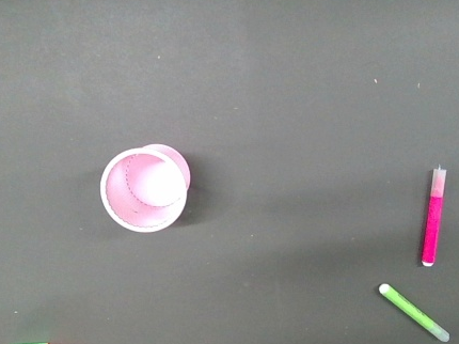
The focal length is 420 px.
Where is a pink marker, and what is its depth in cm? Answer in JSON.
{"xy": [432, 228], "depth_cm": 55.0}
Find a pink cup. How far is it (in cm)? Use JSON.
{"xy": [145, 181], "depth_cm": 52.7}
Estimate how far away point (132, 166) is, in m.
0.507
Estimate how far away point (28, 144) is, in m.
0.514
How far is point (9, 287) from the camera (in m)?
0.567
